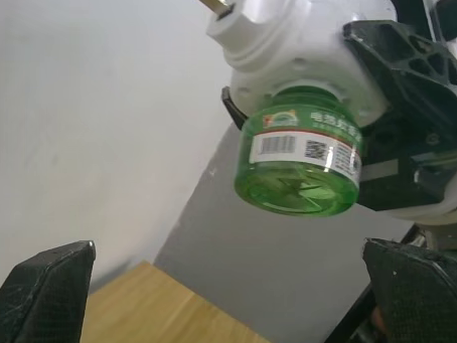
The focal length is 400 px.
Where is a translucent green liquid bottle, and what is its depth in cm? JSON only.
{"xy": [299, 165], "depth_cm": 11.7}
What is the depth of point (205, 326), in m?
0.567
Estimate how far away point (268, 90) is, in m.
0.136
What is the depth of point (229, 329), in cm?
59.6
